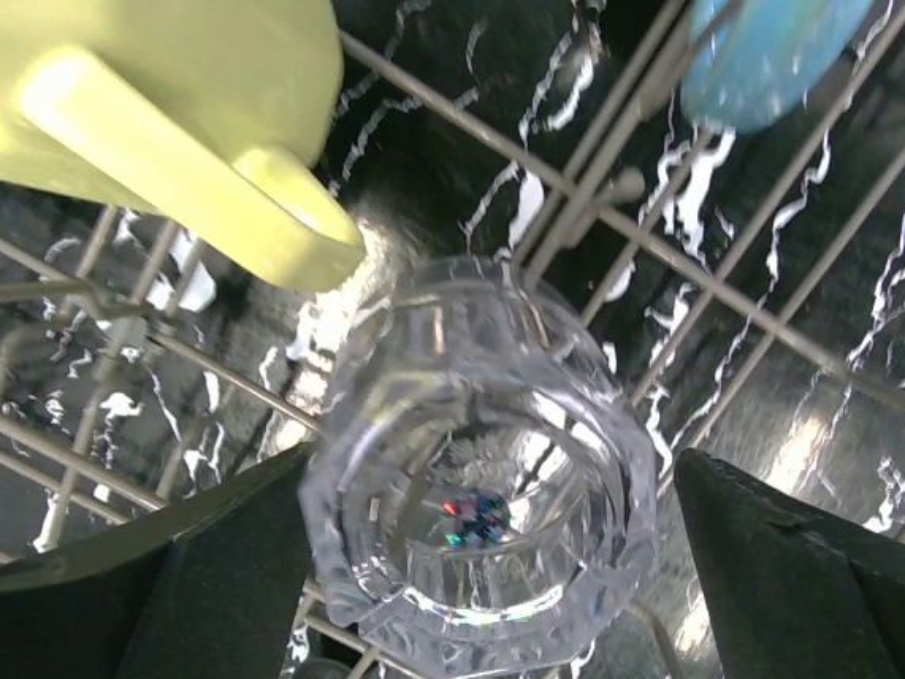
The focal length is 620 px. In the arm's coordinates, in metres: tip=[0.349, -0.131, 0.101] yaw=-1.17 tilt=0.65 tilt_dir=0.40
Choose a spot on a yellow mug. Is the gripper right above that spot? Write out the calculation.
Yellow mug: at (181, 110)
Going straight down, the gripper lands at: (504, 386)
Error right in the image: about -0.060 m
Error up in the image: about 0.076 m
Image right, in the arm's axes = (cos(yaw), sin(yaw)) = (cos(-1.17), sin(-1.17)) = (0.390, -0.921)
Image up, in the arm's axes = (-sin(yaw), cos(yaw)) = (0.921, 0.390)
Move = error right * image right + error up * image up = -0.060 * (0.390, -0.921) + 0.076 * (0.921, 0.390) = (0.047, 0.085) m
New position = tip + move = (0.349, -0.131) + (0.047, 0.085) = (0.396, -0.046) m
Length of the move = sqrt(0.047^2 + 0.085^2) = 0.097 m
Lined up (within 0.02 m)? 0.097 >= 0.02, so no
